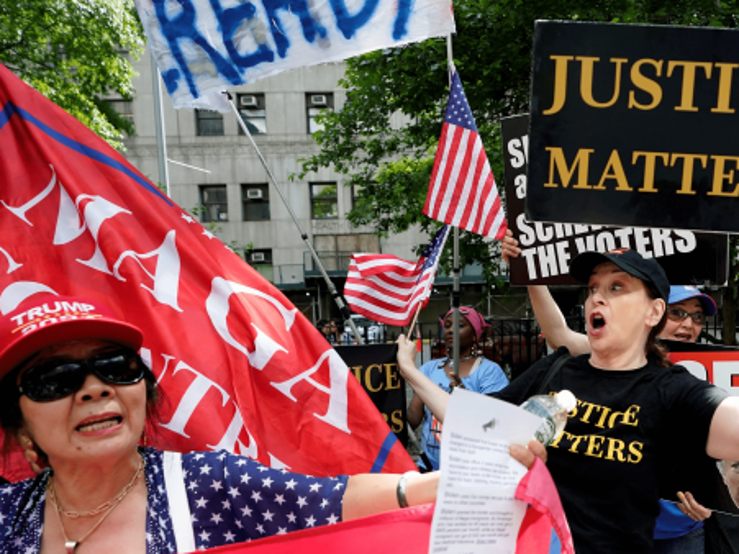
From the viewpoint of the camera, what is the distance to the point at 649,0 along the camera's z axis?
556 cm

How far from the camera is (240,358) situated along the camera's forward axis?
2.66 metres

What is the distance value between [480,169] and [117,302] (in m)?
2.41

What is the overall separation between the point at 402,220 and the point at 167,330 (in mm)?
8327

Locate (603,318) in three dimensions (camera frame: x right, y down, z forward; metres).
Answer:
(0.84, 0.15, 2.27)

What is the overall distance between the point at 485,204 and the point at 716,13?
3268 millimetres

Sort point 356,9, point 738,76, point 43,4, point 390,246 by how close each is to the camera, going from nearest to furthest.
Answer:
point 738,76 → point 356,9 → point 43,4 → point 390,246

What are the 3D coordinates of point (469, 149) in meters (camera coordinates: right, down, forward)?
(0.65, -0.82, 4.12)

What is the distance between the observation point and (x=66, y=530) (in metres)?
1.82

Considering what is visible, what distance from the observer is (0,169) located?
2.65 meters

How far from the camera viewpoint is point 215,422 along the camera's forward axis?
2505mm

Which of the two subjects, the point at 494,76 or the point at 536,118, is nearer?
the point at 536,118

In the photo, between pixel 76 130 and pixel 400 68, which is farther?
pixel 400 68

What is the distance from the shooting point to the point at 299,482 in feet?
5.81

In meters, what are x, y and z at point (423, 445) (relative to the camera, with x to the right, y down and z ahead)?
(0.39, 1.19, 4.54)

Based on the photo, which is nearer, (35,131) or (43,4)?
(35,131)

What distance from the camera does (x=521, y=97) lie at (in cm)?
781

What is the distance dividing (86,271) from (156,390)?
0.81 meters

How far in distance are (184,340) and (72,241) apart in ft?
1.95

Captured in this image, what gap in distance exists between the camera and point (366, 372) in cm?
459

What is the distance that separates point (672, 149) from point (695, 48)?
34 cm

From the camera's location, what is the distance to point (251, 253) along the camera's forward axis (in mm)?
27839

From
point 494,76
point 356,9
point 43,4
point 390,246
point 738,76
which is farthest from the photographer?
point 390,246
